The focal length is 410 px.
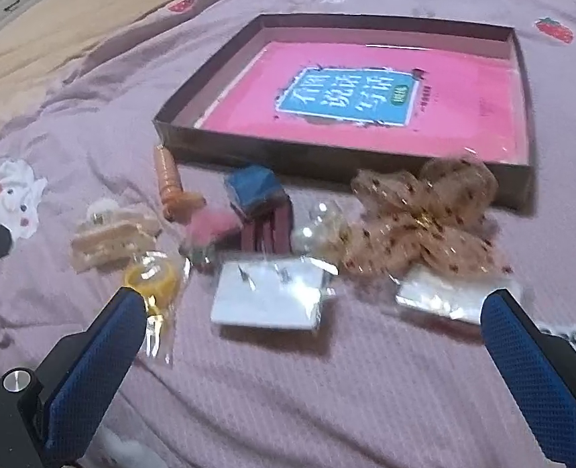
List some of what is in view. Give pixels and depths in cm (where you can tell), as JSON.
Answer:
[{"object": "white earring card", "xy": [271, 292], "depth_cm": 22.9}, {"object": "pink book", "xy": [372, 101], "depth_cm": 35.5}, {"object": "brown dotted bow", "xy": [426, 222], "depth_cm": 24.1}, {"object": "shallow box", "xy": [338, 24], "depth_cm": 42.8}, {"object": "clear packet", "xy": [446, 292]}]

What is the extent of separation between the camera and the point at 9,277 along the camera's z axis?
0.988 feet

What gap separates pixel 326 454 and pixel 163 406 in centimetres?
9.7

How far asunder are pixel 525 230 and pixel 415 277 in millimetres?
90

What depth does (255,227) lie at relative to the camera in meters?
0.274

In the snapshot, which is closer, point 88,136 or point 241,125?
point 241,125

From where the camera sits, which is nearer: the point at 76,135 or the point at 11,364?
the point at 11,364

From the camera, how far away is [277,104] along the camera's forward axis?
0.378 metres

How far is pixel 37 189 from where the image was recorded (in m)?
0.379

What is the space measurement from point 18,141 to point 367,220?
0.427 metres

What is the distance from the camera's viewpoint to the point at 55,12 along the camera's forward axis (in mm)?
908

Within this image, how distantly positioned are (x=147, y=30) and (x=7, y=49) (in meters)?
0.602

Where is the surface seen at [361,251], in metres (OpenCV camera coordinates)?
(0.042, 0.010, 0.236)

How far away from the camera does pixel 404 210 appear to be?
0.249 metres

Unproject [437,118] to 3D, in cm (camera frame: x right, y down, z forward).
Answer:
(12.8, -9.7, 32.6)

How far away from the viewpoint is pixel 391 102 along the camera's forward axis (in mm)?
348

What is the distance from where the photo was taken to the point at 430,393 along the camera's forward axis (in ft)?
0.648

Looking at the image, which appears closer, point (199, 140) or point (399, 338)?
point (399, 338)
